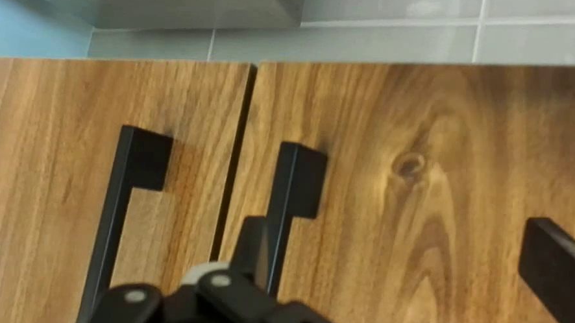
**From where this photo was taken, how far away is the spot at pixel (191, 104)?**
About 0.305 m.

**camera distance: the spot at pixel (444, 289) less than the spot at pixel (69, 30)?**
Yes.

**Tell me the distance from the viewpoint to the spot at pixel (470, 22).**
About 0.593 m.

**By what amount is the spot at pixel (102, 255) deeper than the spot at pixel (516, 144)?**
About 0.063 m.

